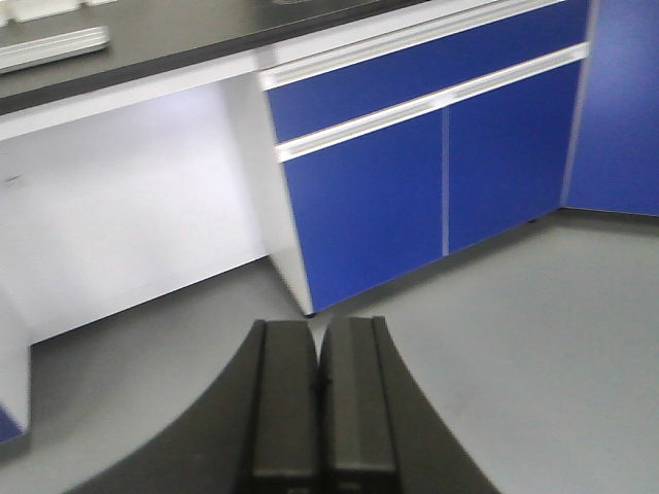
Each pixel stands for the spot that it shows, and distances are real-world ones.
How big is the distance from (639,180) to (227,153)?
104.8 centimetres

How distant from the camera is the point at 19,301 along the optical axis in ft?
4.146

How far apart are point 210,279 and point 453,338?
71.3 centimetres

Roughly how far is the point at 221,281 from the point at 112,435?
0.498m

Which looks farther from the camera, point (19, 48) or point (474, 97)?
point (474, 97)

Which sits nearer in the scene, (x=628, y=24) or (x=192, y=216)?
(x=628, y=24)

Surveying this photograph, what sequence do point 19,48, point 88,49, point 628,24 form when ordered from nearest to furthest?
point 88,49, point 19,48, point 628,24

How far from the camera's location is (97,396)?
3.973 ft

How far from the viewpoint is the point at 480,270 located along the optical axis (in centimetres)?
134.9

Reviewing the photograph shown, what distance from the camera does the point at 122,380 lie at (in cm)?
124.2

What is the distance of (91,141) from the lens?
3.748 feet

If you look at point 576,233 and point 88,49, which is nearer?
point 88,49

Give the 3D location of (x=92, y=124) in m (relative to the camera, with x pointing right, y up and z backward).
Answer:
(-0.500, 0.227, -1.125)

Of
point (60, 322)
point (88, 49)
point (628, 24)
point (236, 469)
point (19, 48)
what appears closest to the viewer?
point (236, 469)

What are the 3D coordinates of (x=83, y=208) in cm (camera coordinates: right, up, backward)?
(-55.9, 4.4, -121.3)

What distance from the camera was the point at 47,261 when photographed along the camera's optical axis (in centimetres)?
124.2

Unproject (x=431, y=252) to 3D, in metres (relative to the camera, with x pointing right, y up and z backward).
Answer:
(0.286, -0.066, -1.285)

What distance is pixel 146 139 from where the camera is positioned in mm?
1190

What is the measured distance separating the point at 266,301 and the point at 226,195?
309 millimetres

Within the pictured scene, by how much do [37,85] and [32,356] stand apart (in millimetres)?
892

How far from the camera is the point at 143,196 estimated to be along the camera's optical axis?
1.259 meters

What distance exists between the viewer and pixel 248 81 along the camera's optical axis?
0.940 meters

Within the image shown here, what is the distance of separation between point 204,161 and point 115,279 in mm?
400
